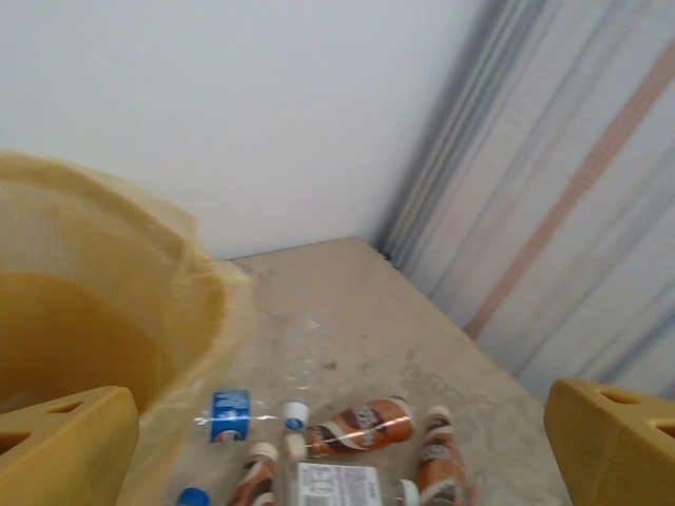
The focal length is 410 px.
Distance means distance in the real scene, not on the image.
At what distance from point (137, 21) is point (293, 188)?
0.366 meters

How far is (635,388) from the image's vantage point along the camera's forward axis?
669mm

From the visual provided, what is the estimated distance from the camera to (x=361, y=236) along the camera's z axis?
987 mm

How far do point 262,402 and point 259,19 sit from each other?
0.489 meters

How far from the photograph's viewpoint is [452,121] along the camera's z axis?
83.7 centimetres

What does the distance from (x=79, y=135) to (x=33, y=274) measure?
220mm

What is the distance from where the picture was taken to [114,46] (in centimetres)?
45.0

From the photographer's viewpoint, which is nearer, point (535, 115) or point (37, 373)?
point (37, 373)

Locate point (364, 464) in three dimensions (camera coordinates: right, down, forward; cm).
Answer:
(3.6, 24.9, 47.5)

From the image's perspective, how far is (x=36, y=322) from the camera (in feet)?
1.197

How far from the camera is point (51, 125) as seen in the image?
46.0 cm

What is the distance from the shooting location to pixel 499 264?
810 mm

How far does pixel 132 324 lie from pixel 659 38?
2.546 ft

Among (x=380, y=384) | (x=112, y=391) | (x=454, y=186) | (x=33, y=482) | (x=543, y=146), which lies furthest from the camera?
(x=454, y=186)

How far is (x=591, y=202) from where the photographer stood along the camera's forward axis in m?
0.679

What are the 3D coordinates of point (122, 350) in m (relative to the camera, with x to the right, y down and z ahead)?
(-0.179, 0.085, 0.346)

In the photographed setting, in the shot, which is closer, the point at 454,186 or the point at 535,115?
the point at 535,115

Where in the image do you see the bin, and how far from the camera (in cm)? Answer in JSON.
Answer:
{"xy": [159, 254], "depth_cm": 28.5}
